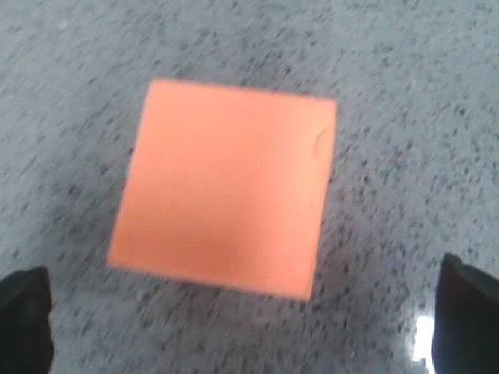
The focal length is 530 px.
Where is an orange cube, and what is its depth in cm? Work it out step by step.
Location: (223, 202)
Opposite edges: (208, 283), (241, 87)
Size in pixels = √((241 - 208)² + (283 - 87)²) = 199 px
True size ≈ 6.1 cm
Distance = focal length · true size / size in pixels = 530 · 6.1 / 199 = 16.2 cm
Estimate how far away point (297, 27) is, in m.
0.235
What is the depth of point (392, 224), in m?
0.211
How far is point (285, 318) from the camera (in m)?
0.208
